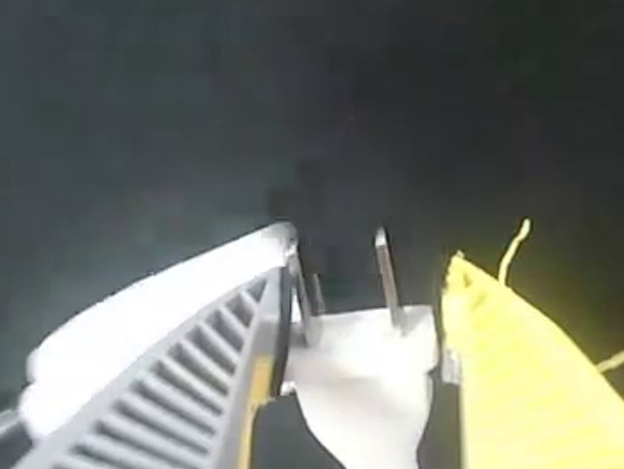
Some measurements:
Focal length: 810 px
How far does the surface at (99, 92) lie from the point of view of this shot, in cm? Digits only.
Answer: 18.5
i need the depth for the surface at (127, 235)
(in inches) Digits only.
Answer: 7.4
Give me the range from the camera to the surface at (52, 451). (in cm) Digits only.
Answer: 9.3
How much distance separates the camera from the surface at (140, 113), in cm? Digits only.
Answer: 18.5
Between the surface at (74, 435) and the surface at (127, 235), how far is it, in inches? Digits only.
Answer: 3.8
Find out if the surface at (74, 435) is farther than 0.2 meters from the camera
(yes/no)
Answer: No.
